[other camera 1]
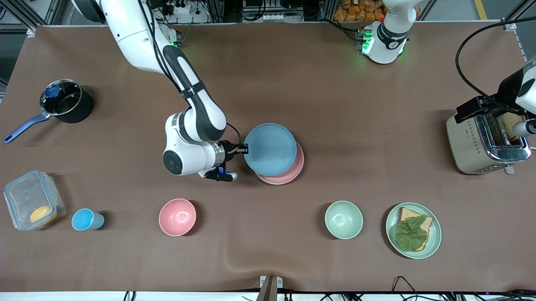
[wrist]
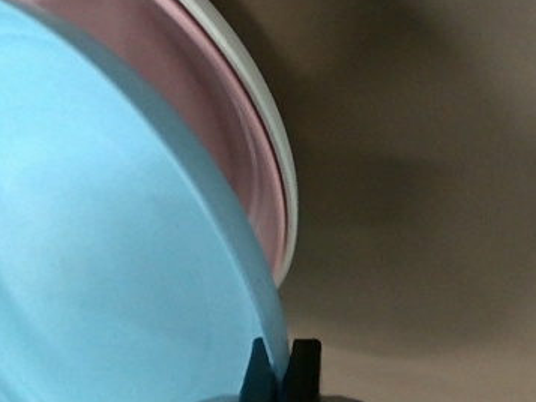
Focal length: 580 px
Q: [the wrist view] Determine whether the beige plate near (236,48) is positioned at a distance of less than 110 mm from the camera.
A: no
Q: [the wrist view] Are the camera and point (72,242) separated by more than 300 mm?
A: no
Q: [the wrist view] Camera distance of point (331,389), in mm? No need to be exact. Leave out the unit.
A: 317
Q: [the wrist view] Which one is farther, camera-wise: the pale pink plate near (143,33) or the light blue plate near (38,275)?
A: light blue plate
